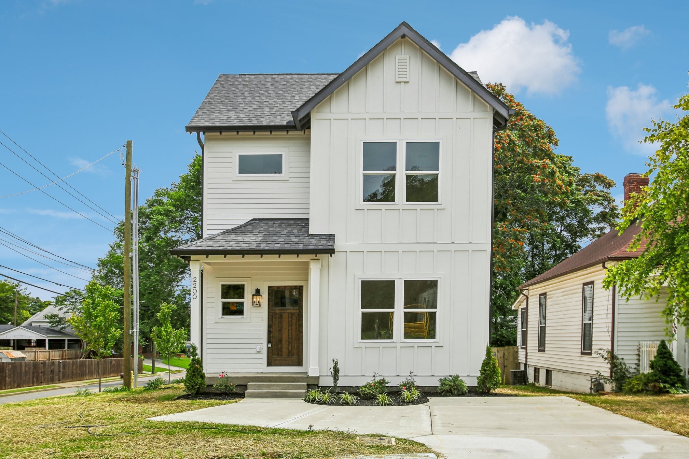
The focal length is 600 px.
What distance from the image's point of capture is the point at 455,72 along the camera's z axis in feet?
44.8

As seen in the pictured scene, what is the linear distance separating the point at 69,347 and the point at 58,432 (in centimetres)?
5599

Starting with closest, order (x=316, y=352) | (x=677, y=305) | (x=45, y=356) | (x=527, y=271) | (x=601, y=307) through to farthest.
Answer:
(x=677, y=305), (x=316, y=352), (x=601, y=307), (x=527, y=271), (x=45, y=356)

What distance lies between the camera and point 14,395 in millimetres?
24710

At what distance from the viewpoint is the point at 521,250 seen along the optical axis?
24694mm

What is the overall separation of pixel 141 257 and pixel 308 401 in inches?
1033

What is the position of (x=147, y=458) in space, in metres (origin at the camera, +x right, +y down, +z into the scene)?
(-2.26, 2.62, 6.84)

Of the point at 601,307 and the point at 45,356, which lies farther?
the point at 45,356

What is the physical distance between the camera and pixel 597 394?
15.8 meters

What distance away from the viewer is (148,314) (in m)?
42.0

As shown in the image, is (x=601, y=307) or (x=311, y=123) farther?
(x=601, y=307)

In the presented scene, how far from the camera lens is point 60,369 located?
3144 cm

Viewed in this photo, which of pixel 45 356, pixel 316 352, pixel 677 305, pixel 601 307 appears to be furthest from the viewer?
pixel 45 356

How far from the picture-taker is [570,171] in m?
31.6

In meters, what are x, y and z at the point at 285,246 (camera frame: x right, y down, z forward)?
(-1.31, 0.38, 13.20)

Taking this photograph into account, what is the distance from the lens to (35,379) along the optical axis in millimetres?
29423

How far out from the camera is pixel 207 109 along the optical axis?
1571 cm

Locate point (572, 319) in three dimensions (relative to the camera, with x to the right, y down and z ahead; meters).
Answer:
(7.24, 2.87, 19.08)

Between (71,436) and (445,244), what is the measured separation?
8481mm

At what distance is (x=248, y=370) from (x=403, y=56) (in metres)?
8.23

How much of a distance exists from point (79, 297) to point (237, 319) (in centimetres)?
4200

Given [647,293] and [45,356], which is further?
[45,356]

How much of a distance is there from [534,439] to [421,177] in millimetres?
7183
